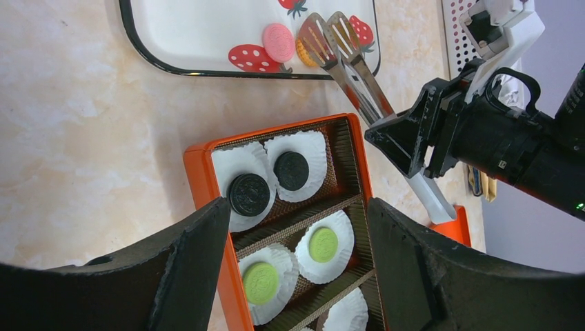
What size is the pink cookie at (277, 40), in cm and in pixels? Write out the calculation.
Real size ≈ 4.5 cm
Edges: (270, 24), (287, 60)
Size in pixels = √((287 − 270)² + (60 − 24)²) = 40 px
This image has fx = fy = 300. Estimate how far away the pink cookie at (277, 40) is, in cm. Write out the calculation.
Distance = focal length × real size / size in pixels = 300 × 4.5 / 40 = 33.8 cm
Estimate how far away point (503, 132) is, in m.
0.24
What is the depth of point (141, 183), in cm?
26.7
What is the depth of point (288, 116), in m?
0.37
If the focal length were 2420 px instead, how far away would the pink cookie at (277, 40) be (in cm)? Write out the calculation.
Distance = focal length × real size / size in pixels = 2420 × 4.5 / 40 = 272.2 cm
